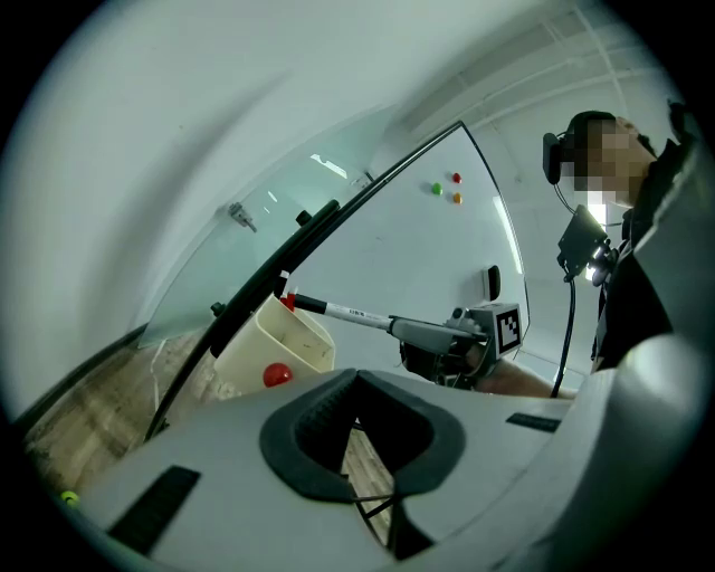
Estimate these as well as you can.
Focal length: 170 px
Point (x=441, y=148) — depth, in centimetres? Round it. about 34 centimetres
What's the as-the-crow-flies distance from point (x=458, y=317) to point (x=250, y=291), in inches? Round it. about 12 inches
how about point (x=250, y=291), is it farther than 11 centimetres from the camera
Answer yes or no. yes
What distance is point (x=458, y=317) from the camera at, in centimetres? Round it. about 23 centimetres
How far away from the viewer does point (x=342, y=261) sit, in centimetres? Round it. about 29 centimetres
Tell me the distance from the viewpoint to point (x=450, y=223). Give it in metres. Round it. about 0.37 metres
